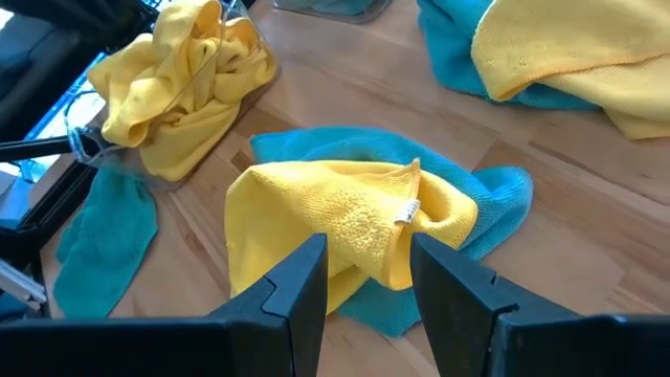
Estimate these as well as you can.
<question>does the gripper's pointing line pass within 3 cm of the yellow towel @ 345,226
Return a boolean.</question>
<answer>False</answer>
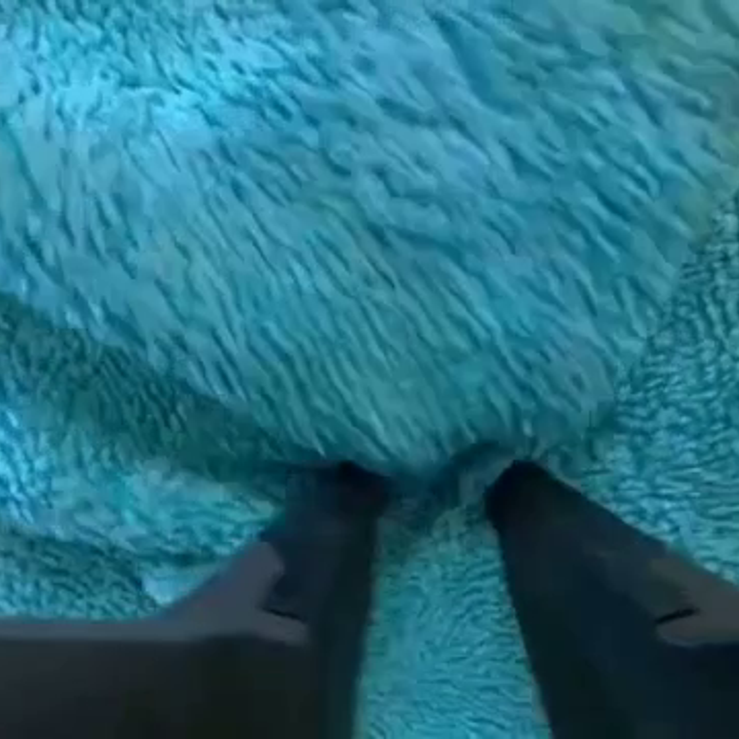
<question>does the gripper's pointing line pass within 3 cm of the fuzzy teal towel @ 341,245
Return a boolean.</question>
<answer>False</answer>
